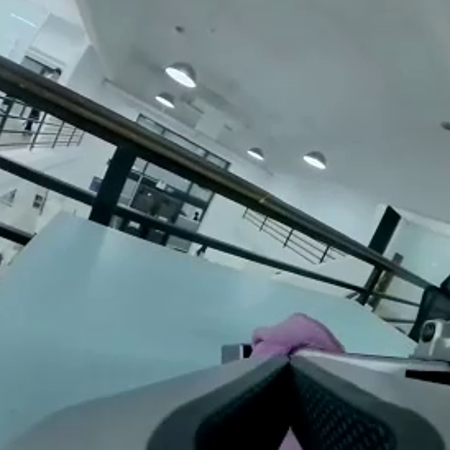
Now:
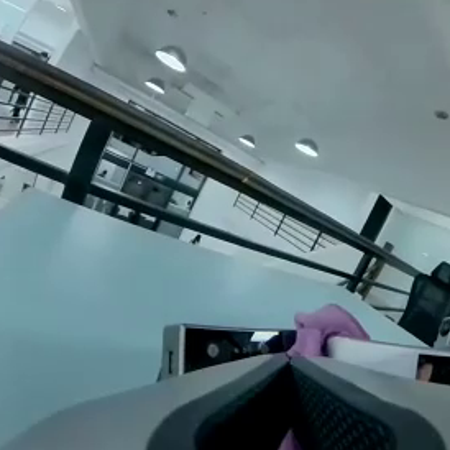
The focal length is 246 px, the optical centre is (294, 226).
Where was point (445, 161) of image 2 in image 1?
out of view
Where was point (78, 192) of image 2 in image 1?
[104, 214]
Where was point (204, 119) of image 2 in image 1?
[213, 132]
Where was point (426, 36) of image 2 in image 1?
[429, 50]
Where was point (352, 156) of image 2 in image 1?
[359, 168]
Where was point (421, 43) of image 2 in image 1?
[425, 56]
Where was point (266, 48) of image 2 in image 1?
[273, 64]
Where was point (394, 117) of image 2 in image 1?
[400, 129]
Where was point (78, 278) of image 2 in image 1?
[109, 297]
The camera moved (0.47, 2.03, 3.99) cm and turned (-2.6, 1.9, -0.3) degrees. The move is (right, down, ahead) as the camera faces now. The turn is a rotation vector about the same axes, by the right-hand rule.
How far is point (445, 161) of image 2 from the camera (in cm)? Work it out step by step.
Match in image 1: out of view, so can't triangulate
Depth by eye ~ 388.5 cm
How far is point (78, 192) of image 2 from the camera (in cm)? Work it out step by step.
Match in image 1: (104, 214)
Lens distortion: too large to triangulate
Depth by eye ~ 53.9 cm
